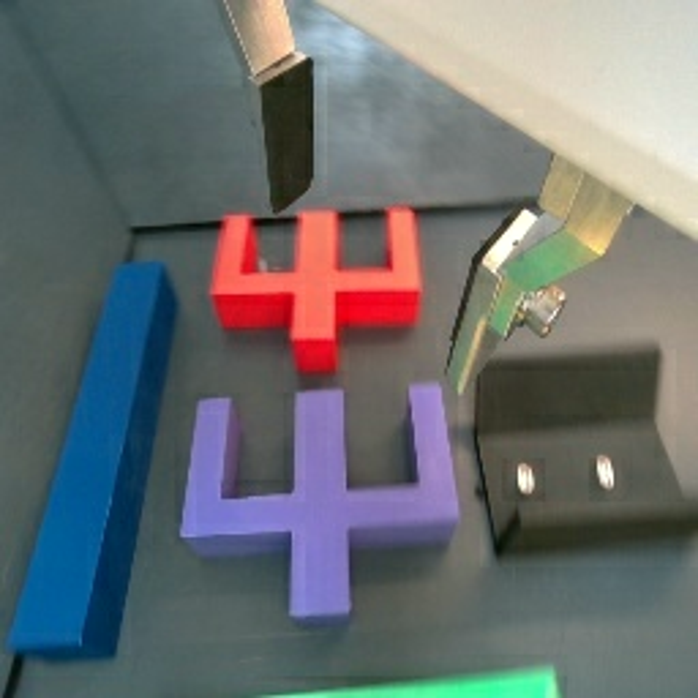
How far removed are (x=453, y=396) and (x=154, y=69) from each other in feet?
1.055

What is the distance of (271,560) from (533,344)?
0.725 ft

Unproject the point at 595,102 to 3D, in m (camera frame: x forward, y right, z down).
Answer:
(0.056, 0.034, -0.025)

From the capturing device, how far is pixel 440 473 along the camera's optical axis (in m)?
0.247

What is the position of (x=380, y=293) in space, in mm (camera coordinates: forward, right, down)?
(315, 29, -33)

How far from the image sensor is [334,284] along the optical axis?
31.6 cm

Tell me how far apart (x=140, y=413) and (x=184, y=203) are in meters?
0.170

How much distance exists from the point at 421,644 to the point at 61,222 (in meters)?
0.346

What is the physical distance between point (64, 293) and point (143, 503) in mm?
139

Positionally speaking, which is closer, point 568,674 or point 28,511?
point 568,674

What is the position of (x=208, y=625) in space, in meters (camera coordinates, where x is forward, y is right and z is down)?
(0.243, -0.076, 0.118)

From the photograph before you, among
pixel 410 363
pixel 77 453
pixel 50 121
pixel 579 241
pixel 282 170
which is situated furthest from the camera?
pixel 50 121

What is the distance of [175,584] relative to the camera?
0.832 feet

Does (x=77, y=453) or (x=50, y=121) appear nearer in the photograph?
(x=77, y=453)

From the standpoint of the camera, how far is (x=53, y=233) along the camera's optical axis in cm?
32.6

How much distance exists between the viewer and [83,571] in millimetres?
222

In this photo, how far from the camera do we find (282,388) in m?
0.313

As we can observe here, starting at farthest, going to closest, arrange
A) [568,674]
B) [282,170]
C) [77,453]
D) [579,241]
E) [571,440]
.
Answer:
[571,440]
[77,453]
[568,674]
[282,170]
[579,241]

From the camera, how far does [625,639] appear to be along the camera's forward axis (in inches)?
9.12

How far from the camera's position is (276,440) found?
29.4 cm

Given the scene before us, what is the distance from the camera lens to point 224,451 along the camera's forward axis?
260 millimetres

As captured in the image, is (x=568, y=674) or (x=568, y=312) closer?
(x=568, y=674)

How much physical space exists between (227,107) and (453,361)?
313mm
